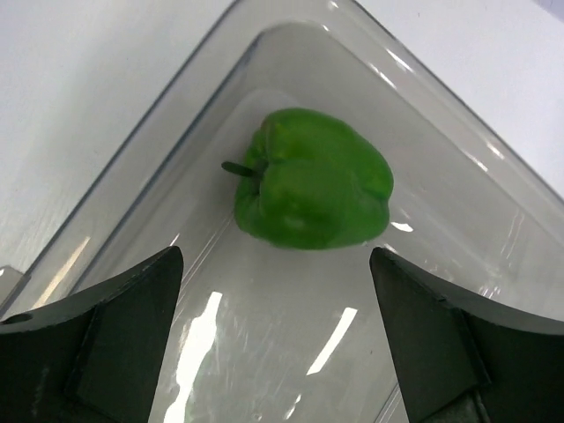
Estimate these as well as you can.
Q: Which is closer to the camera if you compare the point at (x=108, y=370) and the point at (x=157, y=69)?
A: The point at (x=108, y=370).
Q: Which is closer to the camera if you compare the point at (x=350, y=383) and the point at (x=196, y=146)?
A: The point at (x=196, y=146).
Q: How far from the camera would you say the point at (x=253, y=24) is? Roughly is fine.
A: 0.22m.
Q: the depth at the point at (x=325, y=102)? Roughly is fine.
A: 0.24m.
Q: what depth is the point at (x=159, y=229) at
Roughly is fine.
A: 0.21m.
